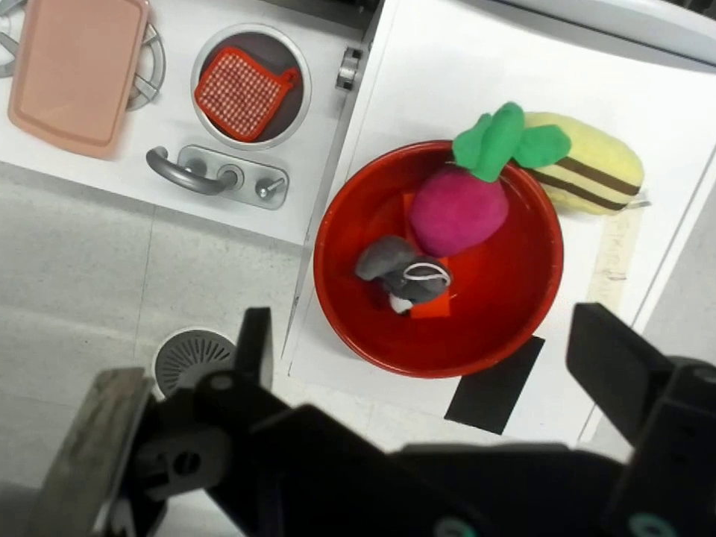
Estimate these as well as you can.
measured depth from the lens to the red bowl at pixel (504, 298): 40 cm
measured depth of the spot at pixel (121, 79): 71 cm
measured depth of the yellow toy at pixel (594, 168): 35 cm
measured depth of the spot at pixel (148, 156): 63 cm
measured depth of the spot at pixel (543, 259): 37 cm
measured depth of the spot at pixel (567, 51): 38 cm
